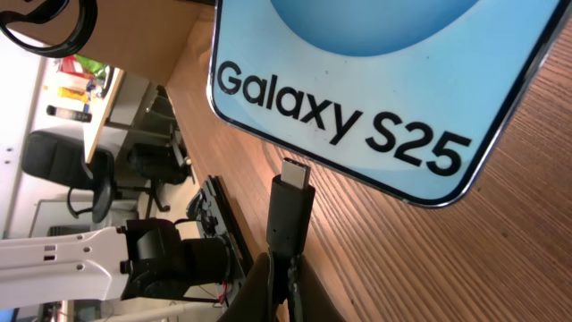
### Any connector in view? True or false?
True.

